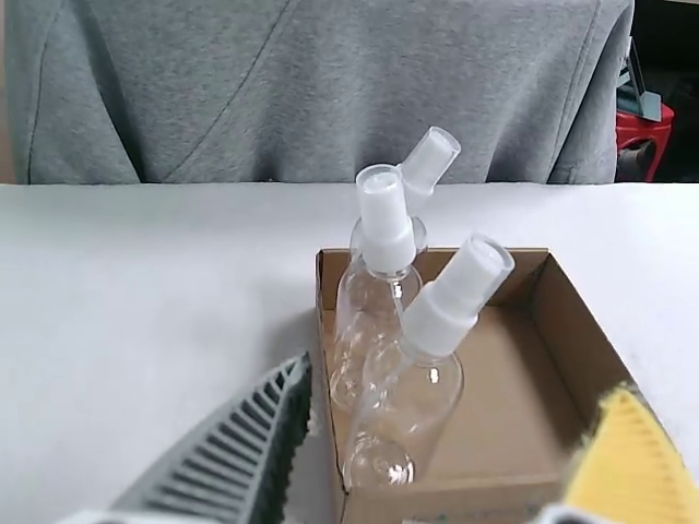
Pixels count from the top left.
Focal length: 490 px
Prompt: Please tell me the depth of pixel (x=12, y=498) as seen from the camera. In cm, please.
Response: 22.1

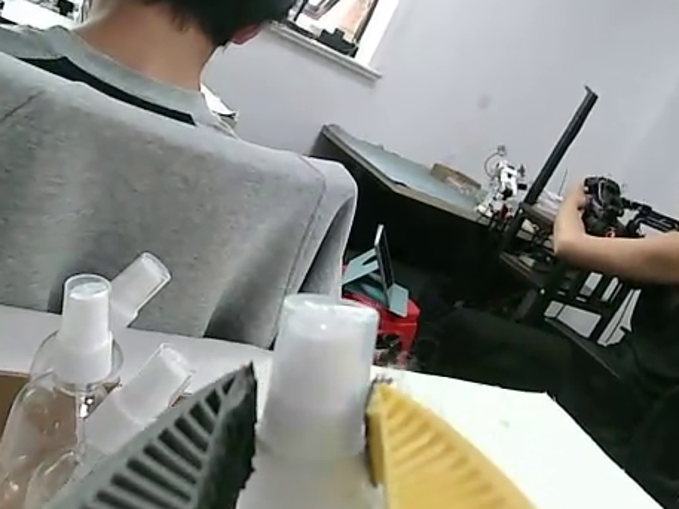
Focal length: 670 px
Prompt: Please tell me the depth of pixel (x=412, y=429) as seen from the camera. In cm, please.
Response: 11.3

